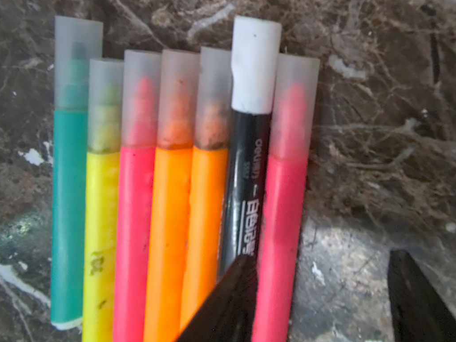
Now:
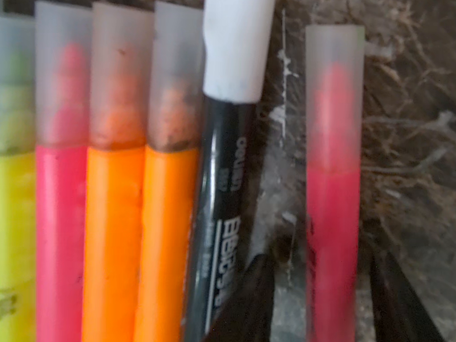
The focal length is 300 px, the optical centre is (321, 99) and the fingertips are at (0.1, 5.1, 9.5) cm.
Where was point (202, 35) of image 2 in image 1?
[230, 68]
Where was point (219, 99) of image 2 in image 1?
[243, 112]
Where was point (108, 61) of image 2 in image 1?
[171, 88]
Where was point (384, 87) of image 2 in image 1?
[361, 101]
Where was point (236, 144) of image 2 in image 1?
[255, 144]
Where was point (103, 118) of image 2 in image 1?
[167, 127]
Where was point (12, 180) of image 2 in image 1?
[105, 171]
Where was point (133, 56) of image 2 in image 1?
[187, 84]
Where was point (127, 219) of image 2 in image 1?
[180, 200]
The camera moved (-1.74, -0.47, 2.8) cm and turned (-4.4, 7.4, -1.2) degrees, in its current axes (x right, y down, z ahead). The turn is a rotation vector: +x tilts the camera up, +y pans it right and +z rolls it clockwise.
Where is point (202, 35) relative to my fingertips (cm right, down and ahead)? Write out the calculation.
Match in image 1: (230, 68)
Lens distortion: small
Corrected for the turn = (230, 68) rotated by (4.4, -7.4, 1.2) degrees = (185, 40)
Shift in x = 185 - 202 = -17 px
Pixels from centre = 185 - 321 = -136 px
Depth = (focal length * move right - pixels from centre * move ahead) / shift = (300 * (-1.74) - (-136) * 2.8) / (-17) = (-522 - (-380.8)) / (-17) = -141.2 / (-17) = 8.3 cm
Right of the camera ~ -3.3 cm
Down from the camera ~ -1.6 cm
Offset = (right, down, depth) - fingertips = (-3.3, -1.6, 8.3) - (0.1, 5.1, 9.5) = (-3.4, -6.7, -1.2) cm
Between the fingers? no
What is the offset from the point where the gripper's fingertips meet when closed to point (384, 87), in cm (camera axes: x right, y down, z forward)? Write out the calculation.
Match in image 1: (361, 101)
Lens distortion: small
Corrected for the turn = (361, 101) rotated by (4.4, -7.4, 1.2) degrees = (322, 78)
Shift in x = 322 - 384 = -62 px
Pixels from centre = 322 - 321 = 1 px
Depth = (focal length * move right - pixels from centre * move ahead) / shift = (300 * (-1.74) - 1 * 2.8) / (-62) = (-522 - 2.8) / (-62) = -524.8 / (-62) = 8.5 cm
Right of the camera = (x - centre x) * depth / focal length = (384 - 321) * 8.5 / 300 = 1.8 cm
Down from the camera = (y - centre y) * depth / focal length = (87 - 99) * 8.5 / 300 = -0.3 cm
Offset = (right, down, depth) - fingertips = (1.8, -0.3, 8.5) - (0.1, 5.1, 9.5) = (1.7, -5.4, -1.0) cm
Between the fingers? no
